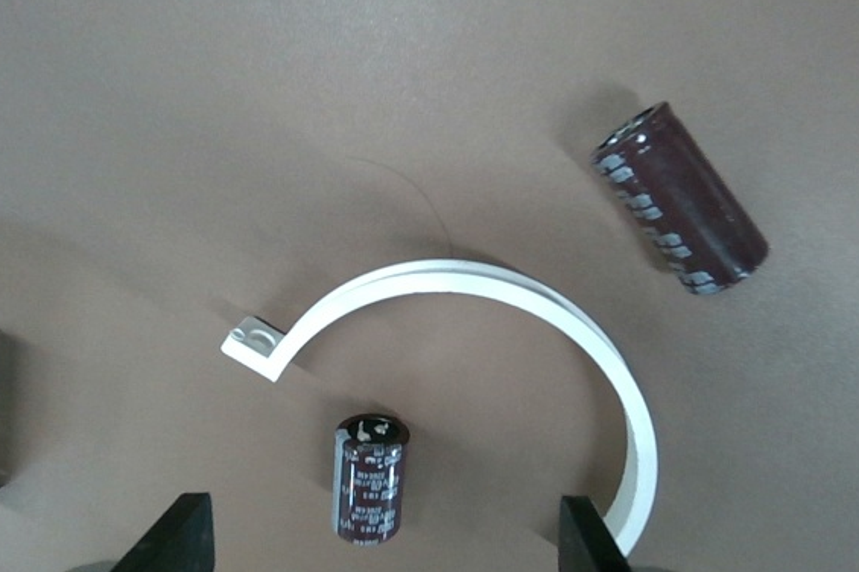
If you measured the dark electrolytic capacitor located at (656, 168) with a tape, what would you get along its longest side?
63 mm
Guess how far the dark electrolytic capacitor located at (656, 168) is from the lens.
187 mm
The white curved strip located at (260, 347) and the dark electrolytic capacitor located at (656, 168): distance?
159 mm
